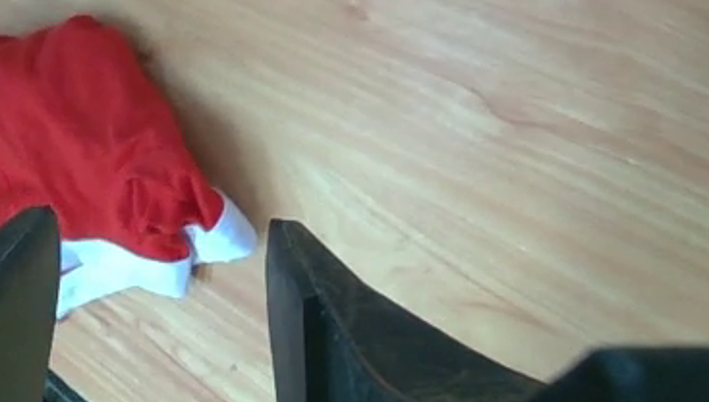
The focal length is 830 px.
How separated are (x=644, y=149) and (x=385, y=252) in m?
0.097

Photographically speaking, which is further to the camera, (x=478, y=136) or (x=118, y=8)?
(x=118, y=8)

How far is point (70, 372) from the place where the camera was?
44.3 centimetres

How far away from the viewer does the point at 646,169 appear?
256 mm

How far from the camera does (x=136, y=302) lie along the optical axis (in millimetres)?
396

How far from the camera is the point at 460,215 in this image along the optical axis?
29.1cm

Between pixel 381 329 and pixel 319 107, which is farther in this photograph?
pixel 319 107

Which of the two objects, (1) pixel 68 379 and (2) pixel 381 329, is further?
(1) pixel 68 379

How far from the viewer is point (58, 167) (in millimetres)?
339

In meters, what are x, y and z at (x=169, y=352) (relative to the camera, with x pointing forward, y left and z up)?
(0.394, 0.089, -0.072)

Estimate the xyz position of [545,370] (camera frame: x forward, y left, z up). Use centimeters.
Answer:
(29.4, -6.0, -5.5)

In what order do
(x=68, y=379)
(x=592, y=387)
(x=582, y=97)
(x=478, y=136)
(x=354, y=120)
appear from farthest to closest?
(x=68, y=379)
(x=354, y=120)
(x=478, y=136)
(x=582, y=97)
(x=592, y=387)

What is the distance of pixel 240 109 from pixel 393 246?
79 millimetres

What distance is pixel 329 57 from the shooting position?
0.297 meters

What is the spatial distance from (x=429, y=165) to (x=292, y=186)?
5.9cm

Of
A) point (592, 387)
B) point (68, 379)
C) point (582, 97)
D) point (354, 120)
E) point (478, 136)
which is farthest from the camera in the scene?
point (68, 379)

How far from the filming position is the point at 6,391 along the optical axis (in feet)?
0.341

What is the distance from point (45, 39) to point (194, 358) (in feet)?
0.528

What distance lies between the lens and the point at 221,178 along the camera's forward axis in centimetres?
34.2

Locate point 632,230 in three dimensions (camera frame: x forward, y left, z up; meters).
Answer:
(0.265, -0.080, -0.008)

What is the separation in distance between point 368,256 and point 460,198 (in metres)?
0.046

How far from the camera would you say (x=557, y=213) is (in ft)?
0.901

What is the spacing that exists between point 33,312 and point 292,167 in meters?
0.205
